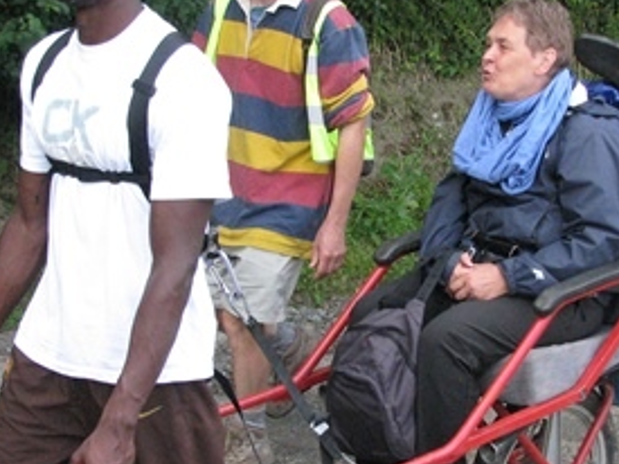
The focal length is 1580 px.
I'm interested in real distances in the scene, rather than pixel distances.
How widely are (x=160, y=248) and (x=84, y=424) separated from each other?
527mm

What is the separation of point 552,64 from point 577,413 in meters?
1.07

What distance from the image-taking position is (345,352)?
4.18 meters

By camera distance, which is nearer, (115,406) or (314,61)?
(115,406)

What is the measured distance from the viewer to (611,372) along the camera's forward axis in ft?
15.3

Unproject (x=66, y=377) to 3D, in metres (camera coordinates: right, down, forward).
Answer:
(-0.55, 0.33, 3.62)

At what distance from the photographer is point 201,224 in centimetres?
342

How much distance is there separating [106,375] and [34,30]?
304 centimetres

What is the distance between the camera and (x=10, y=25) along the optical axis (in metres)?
6.37

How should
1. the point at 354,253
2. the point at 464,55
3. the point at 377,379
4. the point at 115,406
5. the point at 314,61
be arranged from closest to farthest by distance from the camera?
the point at 115,406, the point at 377,379, the point at 314,61, the point at 354,253, the point at 464,55

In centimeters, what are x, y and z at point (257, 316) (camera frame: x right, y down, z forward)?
(-17, 28, 522)

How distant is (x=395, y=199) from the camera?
26.6ft

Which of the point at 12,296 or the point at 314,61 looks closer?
the point at 12,296

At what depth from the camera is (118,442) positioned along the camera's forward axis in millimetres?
3352

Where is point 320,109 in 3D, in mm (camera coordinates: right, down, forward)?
(37, -390, 5048)

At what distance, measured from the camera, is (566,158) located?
4.39 metres

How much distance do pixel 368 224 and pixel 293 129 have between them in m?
2.82

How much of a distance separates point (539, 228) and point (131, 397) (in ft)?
5.03

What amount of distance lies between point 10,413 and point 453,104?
5627mm

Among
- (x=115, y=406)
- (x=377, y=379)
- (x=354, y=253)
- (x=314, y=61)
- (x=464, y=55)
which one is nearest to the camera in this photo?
(x=115, y=406)

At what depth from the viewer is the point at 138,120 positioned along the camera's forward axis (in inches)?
134

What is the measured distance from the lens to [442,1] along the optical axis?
8.99 meters

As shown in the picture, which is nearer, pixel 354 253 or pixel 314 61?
pixel 314 61
